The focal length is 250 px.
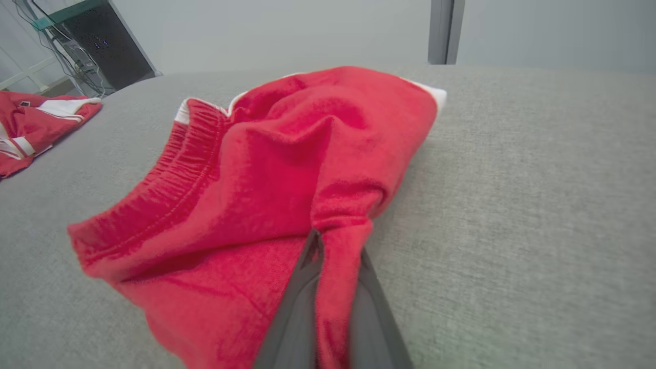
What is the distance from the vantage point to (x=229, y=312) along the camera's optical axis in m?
0.105

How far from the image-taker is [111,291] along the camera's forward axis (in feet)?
0.457

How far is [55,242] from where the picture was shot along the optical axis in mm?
179

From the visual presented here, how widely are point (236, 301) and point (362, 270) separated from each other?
6.3cm

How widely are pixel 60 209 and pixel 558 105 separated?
15.66 inches

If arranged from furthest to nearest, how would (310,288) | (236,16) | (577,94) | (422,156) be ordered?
(236,16), (577,94), (422,156), (310,288)

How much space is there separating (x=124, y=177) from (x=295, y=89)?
0.583 ft

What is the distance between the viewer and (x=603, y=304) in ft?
0.285

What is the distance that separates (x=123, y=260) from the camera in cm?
11.6

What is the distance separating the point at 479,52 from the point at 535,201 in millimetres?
499

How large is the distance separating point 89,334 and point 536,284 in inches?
8.33

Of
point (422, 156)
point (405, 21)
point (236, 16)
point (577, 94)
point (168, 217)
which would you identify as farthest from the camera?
point (236, 16)

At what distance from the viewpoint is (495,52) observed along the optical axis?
463mm

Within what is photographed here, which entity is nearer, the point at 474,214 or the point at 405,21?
the point at 474,214

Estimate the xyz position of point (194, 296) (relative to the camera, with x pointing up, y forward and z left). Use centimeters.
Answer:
(-4.1, 11.1, 5.9)

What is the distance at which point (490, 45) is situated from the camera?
1.503 ft

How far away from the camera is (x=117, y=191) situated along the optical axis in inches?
7.88

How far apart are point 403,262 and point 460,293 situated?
0.025 m

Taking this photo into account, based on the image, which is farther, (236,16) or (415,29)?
(236,16)

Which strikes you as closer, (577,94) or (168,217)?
(168,217)

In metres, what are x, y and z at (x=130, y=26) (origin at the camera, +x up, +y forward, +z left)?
(0.610, 0.827, 0.668)

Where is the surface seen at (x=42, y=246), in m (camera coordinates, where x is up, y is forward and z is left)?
(-0.031, 0.182, 0.215)

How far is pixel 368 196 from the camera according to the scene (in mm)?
89
